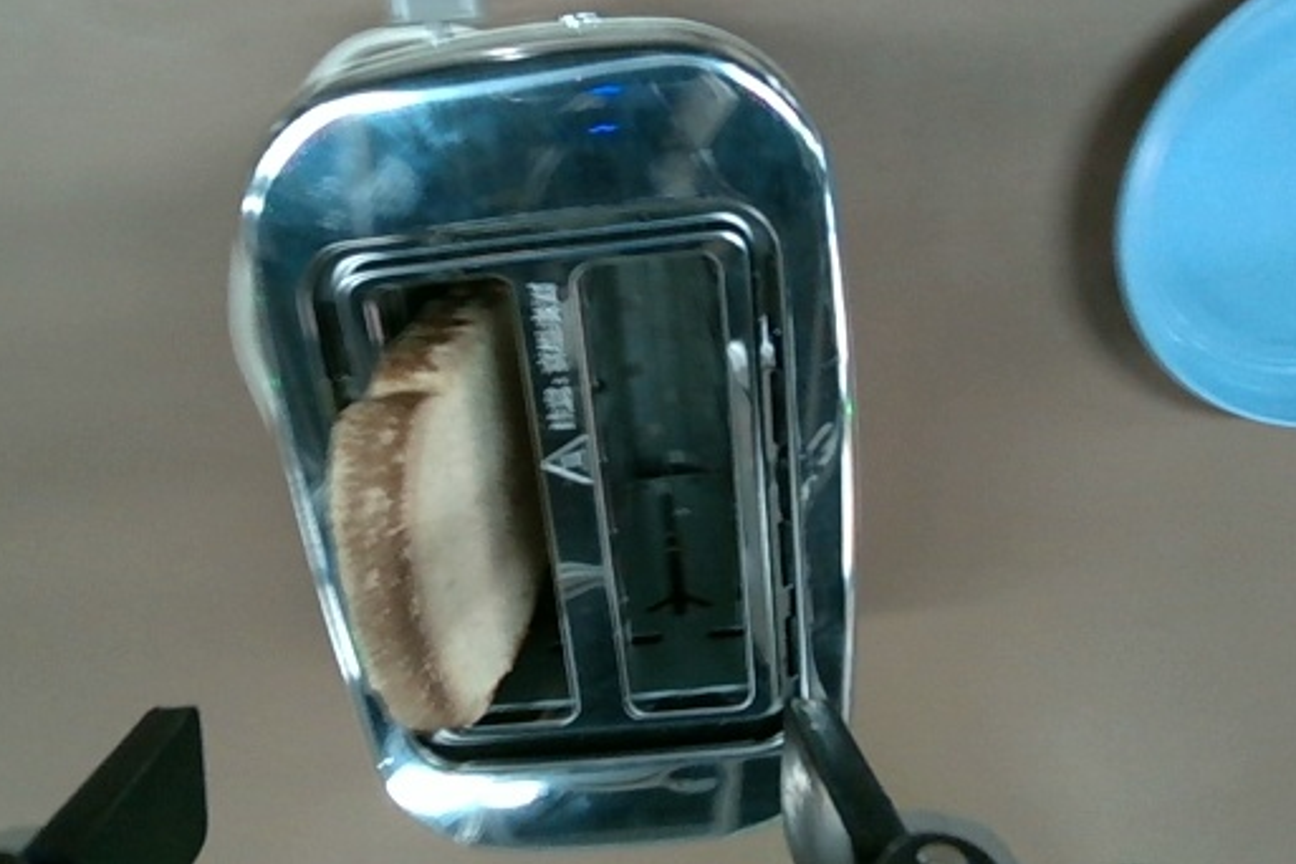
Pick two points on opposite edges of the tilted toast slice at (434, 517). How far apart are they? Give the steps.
Real size: about 10.4 cm
Edge pixels: (406, 330), (466, 727)
Size in pixels = sqrt((466 - 406)^2 + (727 - 330)^2) = 402 px
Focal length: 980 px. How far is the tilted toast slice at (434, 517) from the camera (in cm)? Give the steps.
Depth = focal length * real size / size in pixels = 980 * 10.4 / 402 = 25.4 cm
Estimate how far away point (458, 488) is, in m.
0.25
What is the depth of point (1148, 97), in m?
0.40
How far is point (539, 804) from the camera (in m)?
0.30
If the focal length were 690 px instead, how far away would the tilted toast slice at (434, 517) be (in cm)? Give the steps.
Depth = focal length * real size / size in pixels = 690 * 10.4 / 402 = 17.9 cm
